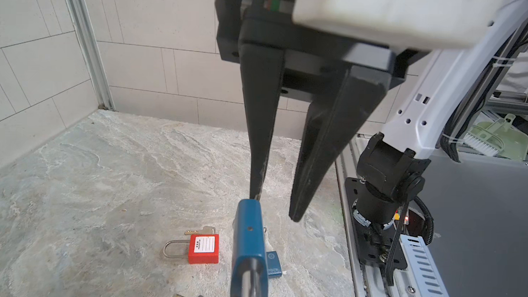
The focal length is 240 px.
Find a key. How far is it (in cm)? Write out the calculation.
Pixel: (207, 230)
Opposite edges: (186, 231), (215, 229)
Apparent size = √((215 - 186)² + (231 - 229)²) = 29 px
Real size ≈ 5.0 cm
Depth = focal length × real size / apparent size = 240 × 5.0 / 29 = 41.4 cm
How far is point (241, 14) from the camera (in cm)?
11.6
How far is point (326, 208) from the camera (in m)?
0.471
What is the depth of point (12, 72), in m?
0.540
